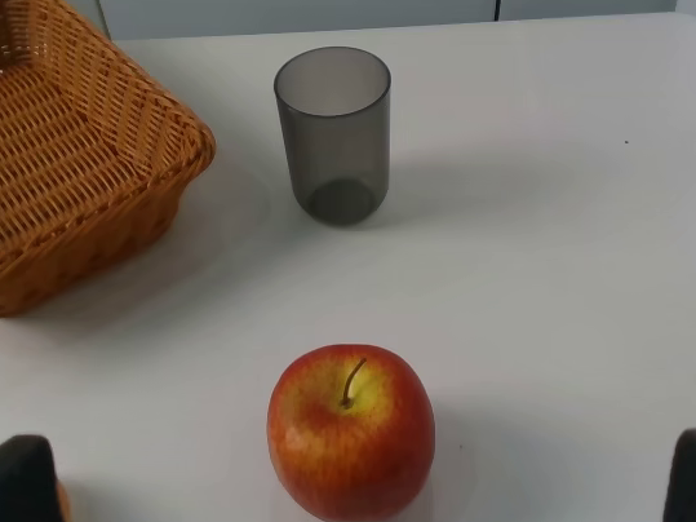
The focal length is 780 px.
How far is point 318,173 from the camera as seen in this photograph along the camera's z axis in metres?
0.48

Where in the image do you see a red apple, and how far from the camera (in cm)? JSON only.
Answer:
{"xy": [349, 430], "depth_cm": 33.6}

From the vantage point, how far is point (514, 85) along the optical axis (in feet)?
1.98

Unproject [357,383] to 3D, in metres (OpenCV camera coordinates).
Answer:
(0.004, 0.056, 0.357)

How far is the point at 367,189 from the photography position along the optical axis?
19.50 inches

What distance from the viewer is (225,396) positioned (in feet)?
1.42

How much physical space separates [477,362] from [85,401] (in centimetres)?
22.0

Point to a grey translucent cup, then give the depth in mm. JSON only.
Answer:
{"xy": [333, 135], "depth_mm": 447}

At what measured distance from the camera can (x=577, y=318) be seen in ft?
1.50

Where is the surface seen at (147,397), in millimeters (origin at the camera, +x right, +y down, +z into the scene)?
(-112, 76, 435)

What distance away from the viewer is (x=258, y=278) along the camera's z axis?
488mm

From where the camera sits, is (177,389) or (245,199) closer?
(177,389)

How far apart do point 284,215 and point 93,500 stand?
0.22 metres

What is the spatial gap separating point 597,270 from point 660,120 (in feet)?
0.51

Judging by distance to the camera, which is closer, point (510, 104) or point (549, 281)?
point (549, 281)

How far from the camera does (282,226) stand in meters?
0.52

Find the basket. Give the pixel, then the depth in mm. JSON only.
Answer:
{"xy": [40, 162], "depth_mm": 555}

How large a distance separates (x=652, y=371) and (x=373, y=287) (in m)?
0.16

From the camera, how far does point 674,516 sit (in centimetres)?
11.7

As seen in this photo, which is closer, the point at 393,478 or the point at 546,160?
the point at 393,478
